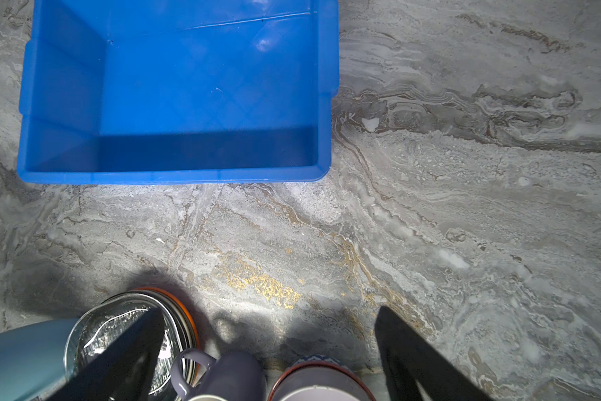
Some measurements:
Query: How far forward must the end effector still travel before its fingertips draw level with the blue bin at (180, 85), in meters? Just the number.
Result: 0.32
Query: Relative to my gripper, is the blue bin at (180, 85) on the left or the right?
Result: left
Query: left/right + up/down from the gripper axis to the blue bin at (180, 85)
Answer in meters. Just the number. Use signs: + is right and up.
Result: -0.13, 0.06
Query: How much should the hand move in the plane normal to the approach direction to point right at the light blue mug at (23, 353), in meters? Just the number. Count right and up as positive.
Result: -0.28, -0.20
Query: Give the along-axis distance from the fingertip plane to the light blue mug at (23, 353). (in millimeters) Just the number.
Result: 102
